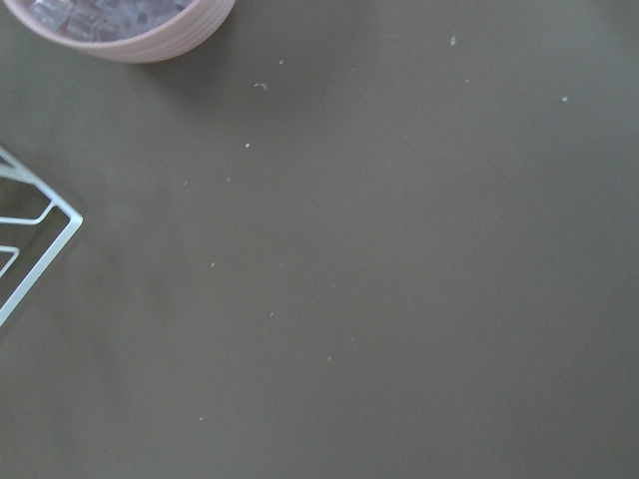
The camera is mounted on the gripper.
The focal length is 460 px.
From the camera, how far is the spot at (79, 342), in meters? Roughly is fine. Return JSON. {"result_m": 0.41}
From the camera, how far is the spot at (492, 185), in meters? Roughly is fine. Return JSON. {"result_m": 0.37}
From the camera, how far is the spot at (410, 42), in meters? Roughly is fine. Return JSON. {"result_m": 0.39}
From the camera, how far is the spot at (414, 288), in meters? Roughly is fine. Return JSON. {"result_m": 0.37}
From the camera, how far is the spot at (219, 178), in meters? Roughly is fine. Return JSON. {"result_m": 0.40}
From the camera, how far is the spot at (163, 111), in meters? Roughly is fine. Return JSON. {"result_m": 0.42}
